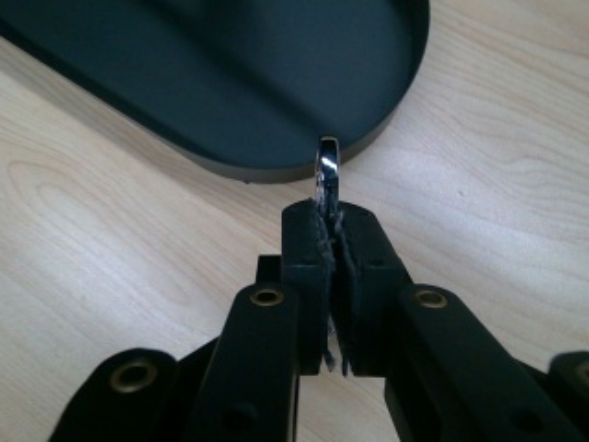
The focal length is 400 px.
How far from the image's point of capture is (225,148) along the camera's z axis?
0.210 meters

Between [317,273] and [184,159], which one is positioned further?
[184,159]

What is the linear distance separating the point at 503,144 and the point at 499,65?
0.044 m

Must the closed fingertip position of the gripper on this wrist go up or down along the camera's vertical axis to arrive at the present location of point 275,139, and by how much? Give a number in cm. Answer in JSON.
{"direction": "up", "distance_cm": 4.9}

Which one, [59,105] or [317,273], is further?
[59,105]

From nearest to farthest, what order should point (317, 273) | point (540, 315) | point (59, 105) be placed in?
point (317, 273) → point (540, 315) → point (59, 105)

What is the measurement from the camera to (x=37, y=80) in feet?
0.724

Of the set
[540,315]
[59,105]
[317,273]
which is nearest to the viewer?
[317,273]

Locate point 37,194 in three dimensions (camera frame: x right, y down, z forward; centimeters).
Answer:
(-13.7, -1.4, 21.1)

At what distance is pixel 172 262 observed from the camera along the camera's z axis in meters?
0.203

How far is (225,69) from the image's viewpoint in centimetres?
21.6

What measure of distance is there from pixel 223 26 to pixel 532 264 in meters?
0.204

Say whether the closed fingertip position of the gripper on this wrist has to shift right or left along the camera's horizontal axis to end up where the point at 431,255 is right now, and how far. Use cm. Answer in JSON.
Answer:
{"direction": "right", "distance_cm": 6.0}

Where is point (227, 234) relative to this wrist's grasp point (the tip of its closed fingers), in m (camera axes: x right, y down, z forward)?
(-0.042, 0.001, 0.092)

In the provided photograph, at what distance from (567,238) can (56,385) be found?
0.265 meters

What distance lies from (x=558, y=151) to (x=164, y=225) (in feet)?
0.679

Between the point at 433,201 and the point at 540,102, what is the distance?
79mm

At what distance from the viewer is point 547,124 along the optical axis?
0.208 m

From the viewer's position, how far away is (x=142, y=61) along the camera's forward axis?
0.718 ft

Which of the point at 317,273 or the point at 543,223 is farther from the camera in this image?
the point at 543,223

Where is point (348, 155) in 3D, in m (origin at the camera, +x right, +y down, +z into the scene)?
(0.026, -0.032, 0.196)

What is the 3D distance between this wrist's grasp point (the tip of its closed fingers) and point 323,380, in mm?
107

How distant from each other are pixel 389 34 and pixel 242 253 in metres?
0.141

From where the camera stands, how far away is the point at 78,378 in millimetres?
196

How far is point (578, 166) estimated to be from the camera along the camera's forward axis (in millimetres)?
205

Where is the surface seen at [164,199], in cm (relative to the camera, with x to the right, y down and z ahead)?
(-6.8, -1.1, 20.8)

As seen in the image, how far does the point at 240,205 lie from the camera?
0.207 m
